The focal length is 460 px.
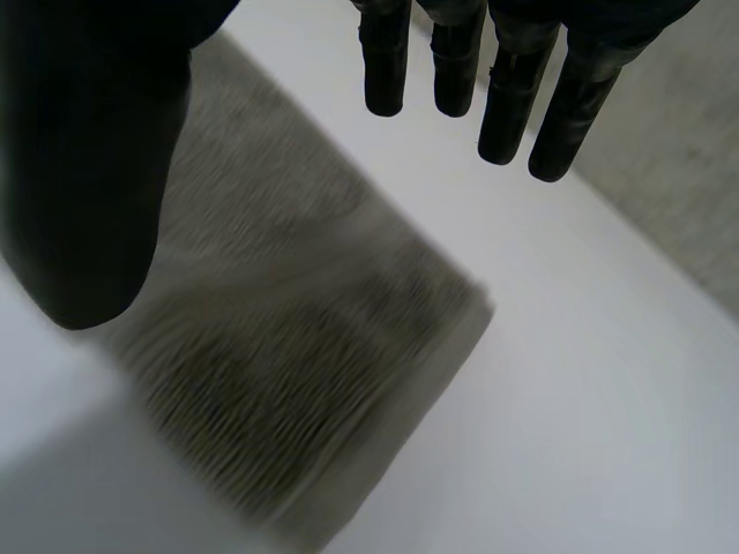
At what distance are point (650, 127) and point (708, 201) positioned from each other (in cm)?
11.5

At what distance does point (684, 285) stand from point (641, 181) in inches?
5.62

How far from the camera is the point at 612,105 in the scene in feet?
1.872

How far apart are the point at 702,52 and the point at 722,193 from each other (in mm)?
164

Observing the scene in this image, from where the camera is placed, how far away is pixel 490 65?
630 mm

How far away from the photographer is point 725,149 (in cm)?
52.6

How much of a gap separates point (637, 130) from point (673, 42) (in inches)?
3.95

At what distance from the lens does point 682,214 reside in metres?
0.572

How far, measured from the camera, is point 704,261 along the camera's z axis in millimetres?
578

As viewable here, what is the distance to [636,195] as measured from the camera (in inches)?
23.29

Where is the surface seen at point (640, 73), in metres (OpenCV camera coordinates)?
(0.331, -0.241, 0.543)

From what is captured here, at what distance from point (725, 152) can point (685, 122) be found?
0.186 ft

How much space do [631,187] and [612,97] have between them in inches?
4.64

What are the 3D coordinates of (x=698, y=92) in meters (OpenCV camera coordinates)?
(0.385, -0.209, 0.521)

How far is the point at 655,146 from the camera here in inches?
22.11

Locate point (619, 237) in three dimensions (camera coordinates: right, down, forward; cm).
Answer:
(31.8, -4.5, 56.6)

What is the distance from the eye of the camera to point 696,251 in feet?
1.897

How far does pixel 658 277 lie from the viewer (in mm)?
553
